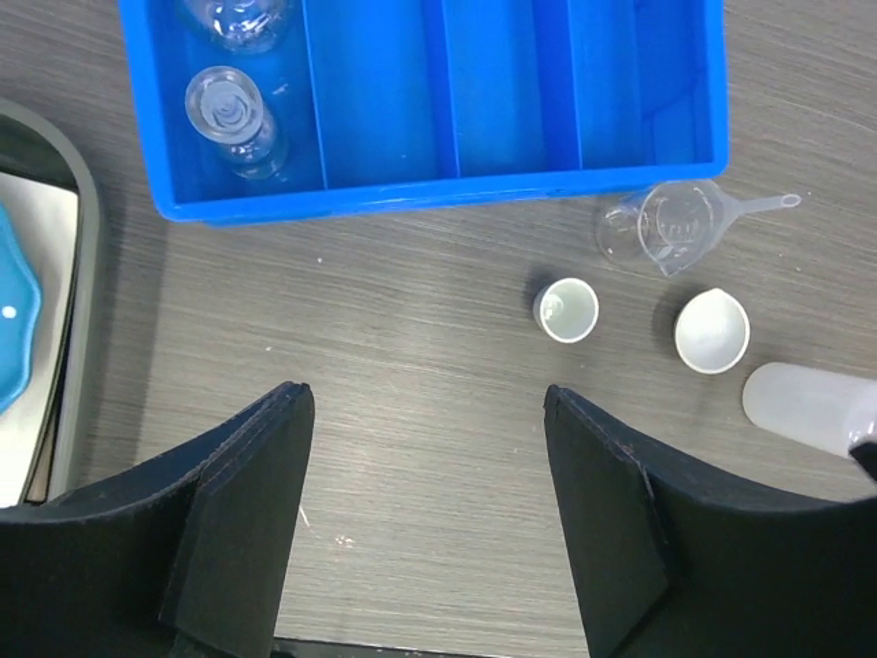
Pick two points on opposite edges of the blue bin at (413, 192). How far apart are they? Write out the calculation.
True size ≈ 35.1 cm
Edge pixels: (134, 112), (728, 112)
Size in the image = 728 − 134 = 594 px
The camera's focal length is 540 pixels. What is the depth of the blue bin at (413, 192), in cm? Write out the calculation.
Distance from the camera = focal length × true size ÷ size in the image = 540 × 35.1 ÷ 594 = 31.9 cm
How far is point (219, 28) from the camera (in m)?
0.33
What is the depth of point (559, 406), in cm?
13.4
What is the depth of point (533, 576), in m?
0.44
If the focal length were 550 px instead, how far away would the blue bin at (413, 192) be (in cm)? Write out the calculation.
Distance from the camera = focal length × true size ÷ size in the image = 550 × 35.1 ÷ 594 = 32.5 cm
